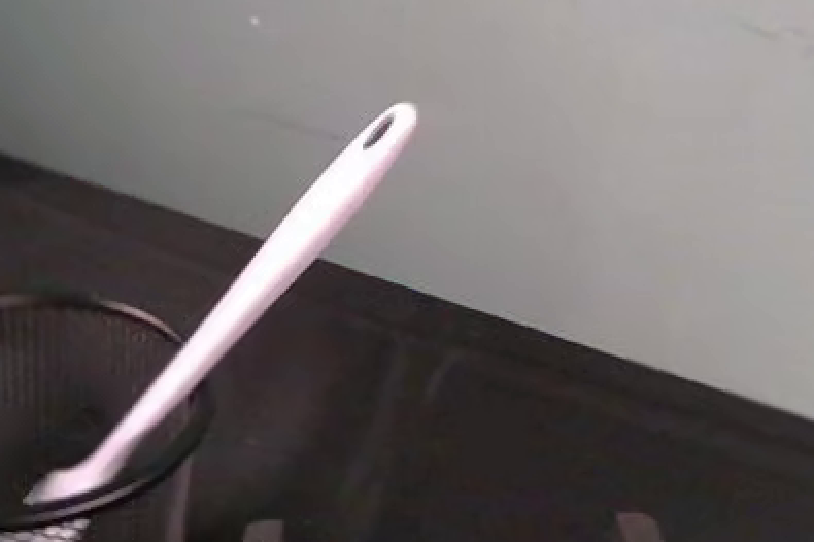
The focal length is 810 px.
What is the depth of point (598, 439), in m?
0.384
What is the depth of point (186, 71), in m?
0.795
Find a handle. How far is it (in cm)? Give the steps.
Location: (361, 165)
Edge pixels: (91, 481), (413, 105)
Size in pixels = sqrt((413 - 91)**2 + (481 - 105)**2) = 495 px
Physical size ~ 13.3 cm
Depth = focal length * physical size / size in pixels = 810 * 13.3 / 495 = 21.8 cm
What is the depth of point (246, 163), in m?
0.819
